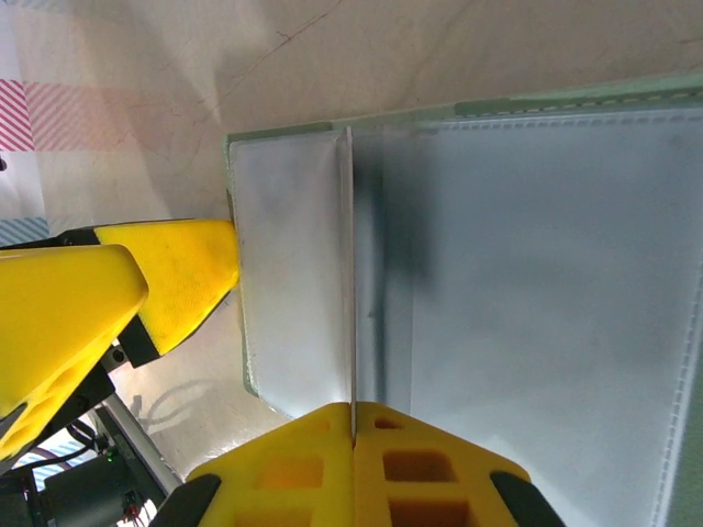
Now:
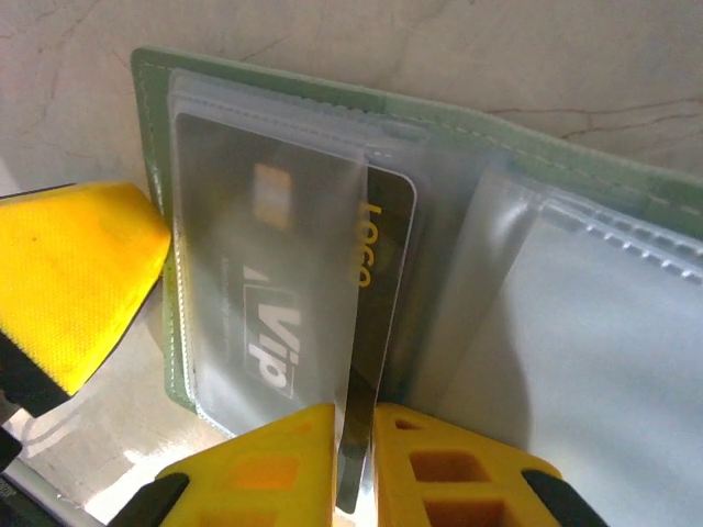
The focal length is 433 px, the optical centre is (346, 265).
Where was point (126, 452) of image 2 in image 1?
[210, 423]
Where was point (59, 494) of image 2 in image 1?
[162, 458]
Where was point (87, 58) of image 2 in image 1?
[219, 128]
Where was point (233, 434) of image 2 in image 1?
[276, 402]
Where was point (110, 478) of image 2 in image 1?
[197, 446]
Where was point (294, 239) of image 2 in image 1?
[315, 248]
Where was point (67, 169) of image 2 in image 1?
[199, 200]
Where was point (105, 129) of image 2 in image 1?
[224, 173]
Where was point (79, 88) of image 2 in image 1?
[212, 147]
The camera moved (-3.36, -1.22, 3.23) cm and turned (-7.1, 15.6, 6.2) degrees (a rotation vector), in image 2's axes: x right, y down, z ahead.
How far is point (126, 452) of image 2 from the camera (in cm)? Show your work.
Match in image 1: (210, 423)
Lens distortion: small
With the camera's turn undone = (210, 423) rotated by (7.1, -15.6, -6.2) degrees = (92, 402)
Disparity in y = 402 − 452 = -50 px
Pixels from centre = 402 − 265 = 137 px
Depth = (focal length × move down − pixels from centre × move ahead) / disparity = (433 × (-1.22) − 137 × 3.23) / (-50) = (-528.26 − 442.51) / (-50) = -970.77 / (-50) = 19.4 cm
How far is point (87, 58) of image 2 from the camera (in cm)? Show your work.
Match in image 1: (219, 128)
Lens distortion: small
With the camera's turn undone = (219, 128) rotated by (7.1, -15.6, -6.2) degrees = (44, 66)
Disparity in x = 44 − 87 = -43 px
Pixels from centre = 44 − 346 = -302 px
Depth = (focal length × move right − pixels from centre × move ahead) / disparity = (433 × (-3.36) − (-302) × 3.23) / (-43) = (-1454.88 − (-975.46)) / (-43) = -479.42 / (-43) = 11.1 cm
